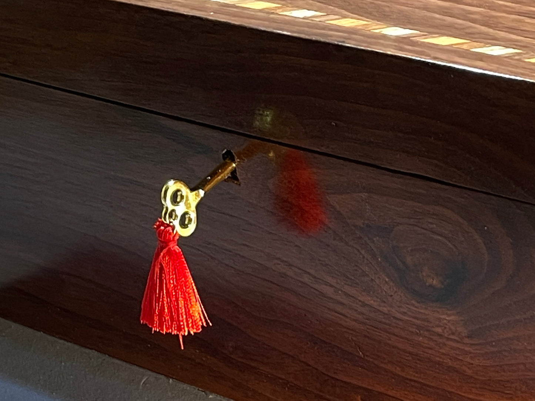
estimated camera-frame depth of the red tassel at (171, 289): 13.3 in.
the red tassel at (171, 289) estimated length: 1.6 in.
